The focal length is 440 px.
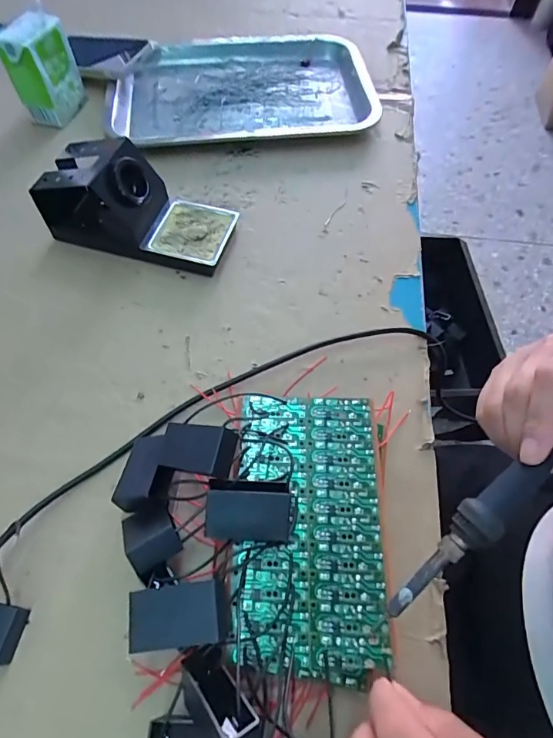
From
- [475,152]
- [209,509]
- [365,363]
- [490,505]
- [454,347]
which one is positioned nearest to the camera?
[490,505]

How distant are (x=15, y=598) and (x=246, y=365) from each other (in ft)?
0.703

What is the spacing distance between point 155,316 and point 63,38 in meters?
0.347

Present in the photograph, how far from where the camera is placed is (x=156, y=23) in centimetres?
88.3

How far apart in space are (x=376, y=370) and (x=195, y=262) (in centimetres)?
18.2

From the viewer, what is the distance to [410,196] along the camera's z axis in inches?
17.82

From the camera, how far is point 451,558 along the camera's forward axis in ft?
0.749

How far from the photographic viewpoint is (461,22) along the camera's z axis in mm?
1782

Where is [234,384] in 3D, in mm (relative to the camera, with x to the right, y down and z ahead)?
(-32, 12, 339)

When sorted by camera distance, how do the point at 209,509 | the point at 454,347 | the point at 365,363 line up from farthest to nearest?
1. the point at 454,347
2. the point at 365,363
3. the point at 209,509

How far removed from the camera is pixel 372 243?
16.38 inches

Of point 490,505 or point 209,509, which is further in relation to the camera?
point 209,509

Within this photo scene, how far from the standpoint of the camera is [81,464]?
1.031 ft

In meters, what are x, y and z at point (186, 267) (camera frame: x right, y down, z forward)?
(-0.081, -0.091, 0.395)

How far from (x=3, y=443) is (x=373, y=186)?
41.0cm

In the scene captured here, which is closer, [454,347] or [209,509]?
[209,509]

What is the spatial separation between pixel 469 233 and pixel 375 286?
127.9 centimetres

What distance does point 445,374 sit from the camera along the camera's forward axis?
45.98 inches

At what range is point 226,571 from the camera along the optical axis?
0.258m

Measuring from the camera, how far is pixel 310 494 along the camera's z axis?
280 mm

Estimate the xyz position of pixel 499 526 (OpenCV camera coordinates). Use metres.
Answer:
(0.113, 0.080, 0.223)

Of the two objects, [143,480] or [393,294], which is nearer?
[143,480]

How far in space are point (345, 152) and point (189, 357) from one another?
0.959ft
